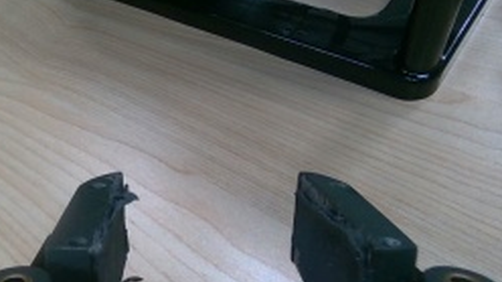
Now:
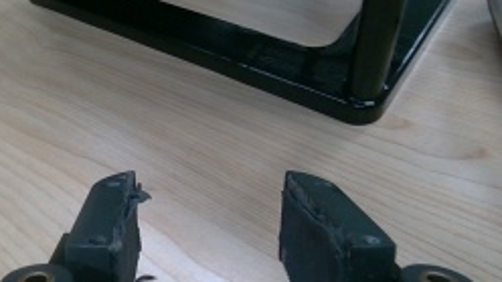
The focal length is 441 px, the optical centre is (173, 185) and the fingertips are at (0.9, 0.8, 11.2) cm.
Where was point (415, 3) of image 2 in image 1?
out of view
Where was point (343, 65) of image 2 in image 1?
[395, 36]
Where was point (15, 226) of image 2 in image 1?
[45, 213]
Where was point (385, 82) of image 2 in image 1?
[443, 52]
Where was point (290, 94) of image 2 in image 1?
[336, 69]
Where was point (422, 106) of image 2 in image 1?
[481, 78]
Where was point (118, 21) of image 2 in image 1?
out of view
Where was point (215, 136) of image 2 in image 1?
[254, 116]
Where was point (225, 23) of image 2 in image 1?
out of view
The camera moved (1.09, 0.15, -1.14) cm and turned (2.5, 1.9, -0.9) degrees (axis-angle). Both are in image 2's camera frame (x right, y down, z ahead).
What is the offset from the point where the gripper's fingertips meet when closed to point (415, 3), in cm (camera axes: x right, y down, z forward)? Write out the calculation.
Match in image 1: out of view, so can't triangulate
Depth by eye: about 23.6 cm
Right of the camera: about 13.1 cm
Down from the camera: about -9.9 cm
From the fingertips = (right, down, depth) - fingertips = (13.1, -9.9, 23.6) - (0.9, 0.8, 11.2) = (12.2, -10.7, 12.4) cm
Would the fingertips close on that exact spot? no
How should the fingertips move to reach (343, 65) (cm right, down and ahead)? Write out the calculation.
Match in image 1: (395, 36)
Lens distortion: small
Without the rotation = (395, 36) rotated by (-2.5, -1.9, 0.9) degrees = (376, 63)
Disparity in x = 376 - 343 = 33 px
Pixels from centre = 376 - 173 = 203 px
Depth = (focal length * move right - pixels from centre * move ahead) / disparity = (441 * 1.09 - 203 * (-1.14)) / 33 = (480.69 - (-231.42)) / 33 = 712.11 / 33 = 21.6 cm
Right of the camera = (x - centre x) * depth / focal length = (343 - 173) * 21.6 / 441 = 8.3 cm
Down from the camera = (y - centre y) * depth / focal length = (65 - 185) * 21.6 / 441 = -5.9 cm
From the fingertips = (right, down, depth) - fingertips = (8.3, -5.9, 21.6) - (0.9, 0.8, 11.2) = (7.4, -6.7, 10.4) cm
Would the fingertips close on that exact spot? no
